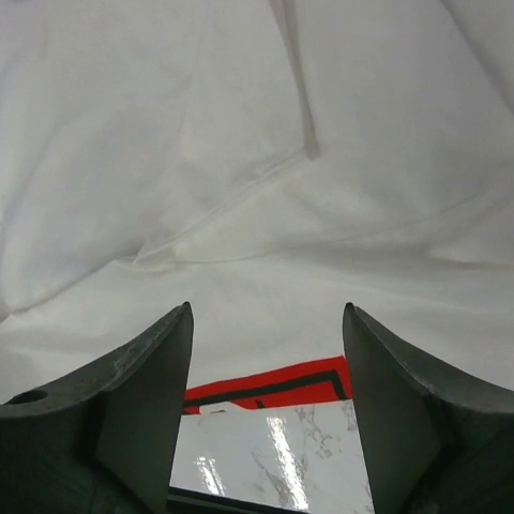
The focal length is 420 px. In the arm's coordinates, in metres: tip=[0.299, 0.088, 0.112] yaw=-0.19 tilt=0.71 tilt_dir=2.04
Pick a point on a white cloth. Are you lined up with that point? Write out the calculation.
White cloth: pixel (122, 176)
Spot straight below the gripper: (351, 245)
Offset right in the picture: about -0.166 m
Offset up in the picture: about 0.029 m
Picture right, in the arm's axes = (cos(yaw), sin(yaw)) = (cos(-0.19), sin(-0.19)) = (0.982, -0.189)
Picture up, in the arm's axes = (-sin(yaw), cos(yaw)) = (0.189, 0.982)
Move = offset right * picture right + offset up * picture up = -0.166 * (0.982, -0.189) + 0.029 * (0.189, 0.982) = (-0.158, 0.060) m
Target = tip + move = (0.299, 0.088) + (-0.158, 0.060) = (0.141, 0.148) m
Length of the move = sqrt((-0.158)^2 + 0.060^2) = 0.169 m
Lined up (within 0.02 m)? 0.169 >= 0.02, so no
